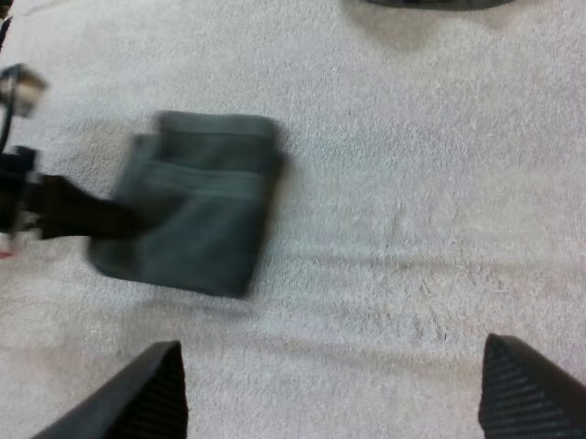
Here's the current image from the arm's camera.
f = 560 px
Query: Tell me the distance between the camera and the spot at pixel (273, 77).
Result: The spot at pixel (273, 77) sits 0.46 m from the camera.
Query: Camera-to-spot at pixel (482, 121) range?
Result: In camera coordinates, the spot at pixel (482, 121) has a depth of 0.37 m.
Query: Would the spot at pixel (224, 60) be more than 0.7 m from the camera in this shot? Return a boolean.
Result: false
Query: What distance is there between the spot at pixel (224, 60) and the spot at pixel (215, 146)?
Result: The vector from the spot at pixel (224, 60) to the spot at pixel (215, 146) has a length of 0.09 m.
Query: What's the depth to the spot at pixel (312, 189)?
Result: In camera coordinates, the spot at pixel (312, 189) has a depth of 0.41 m.
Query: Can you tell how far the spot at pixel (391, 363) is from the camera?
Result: The spot at pixel (391, 363) appears at a camera distance of 0.35 m.
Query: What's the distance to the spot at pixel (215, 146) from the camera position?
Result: From the lens, the spot at pixel (215, 146) is about 0.44 m away.
